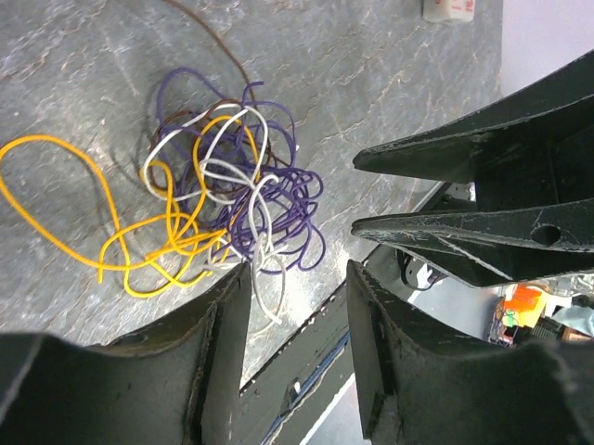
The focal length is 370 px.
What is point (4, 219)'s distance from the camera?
15.8cm

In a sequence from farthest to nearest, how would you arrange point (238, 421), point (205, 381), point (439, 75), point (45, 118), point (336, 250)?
1. point (439, 75)
2. point (336, 250)
3. point (238, 421)
4. point (45, 118)
5. point (205, 381)

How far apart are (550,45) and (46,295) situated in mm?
691

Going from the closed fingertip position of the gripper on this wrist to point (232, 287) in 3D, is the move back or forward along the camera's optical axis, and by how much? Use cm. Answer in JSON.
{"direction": "back", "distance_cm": 3.6}

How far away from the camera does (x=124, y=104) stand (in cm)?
18.4

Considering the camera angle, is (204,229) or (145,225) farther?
(204,229)

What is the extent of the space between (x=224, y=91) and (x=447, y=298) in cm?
50.5

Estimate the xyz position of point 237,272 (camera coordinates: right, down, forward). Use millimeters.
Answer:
(-23, 17, 130)

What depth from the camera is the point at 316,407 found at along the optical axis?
0.366m

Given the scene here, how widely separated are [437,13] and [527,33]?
29.5 centimetres

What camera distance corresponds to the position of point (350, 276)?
0.136m

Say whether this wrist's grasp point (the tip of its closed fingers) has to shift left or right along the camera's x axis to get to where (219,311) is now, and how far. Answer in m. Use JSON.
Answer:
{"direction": "left", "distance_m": 0.019}

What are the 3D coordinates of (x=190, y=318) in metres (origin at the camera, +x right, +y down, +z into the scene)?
(-0.027, 0.023, 0.088)

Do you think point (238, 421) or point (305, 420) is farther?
point (305, 420)

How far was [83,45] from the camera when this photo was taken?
0.166 meters

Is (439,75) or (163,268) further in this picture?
(439,75)

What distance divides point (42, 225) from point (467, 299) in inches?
26.45

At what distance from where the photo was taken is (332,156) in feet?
1.023

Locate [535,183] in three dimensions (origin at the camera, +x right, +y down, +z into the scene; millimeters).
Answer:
(113, -20, 175)

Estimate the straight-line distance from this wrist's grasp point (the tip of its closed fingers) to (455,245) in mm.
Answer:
76

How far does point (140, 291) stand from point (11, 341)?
191 millimetres

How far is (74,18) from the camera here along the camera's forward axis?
161mm

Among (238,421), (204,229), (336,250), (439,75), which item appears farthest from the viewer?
(439,75)

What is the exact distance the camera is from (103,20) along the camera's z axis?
17.0cm

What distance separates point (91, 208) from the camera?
0.182 meters

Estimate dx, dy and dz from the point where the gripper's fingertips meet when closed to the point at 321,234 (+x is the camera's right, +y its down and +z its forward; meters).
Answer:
(0.019, -0.010, 0.172)

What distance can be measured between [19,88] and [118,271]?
97mm
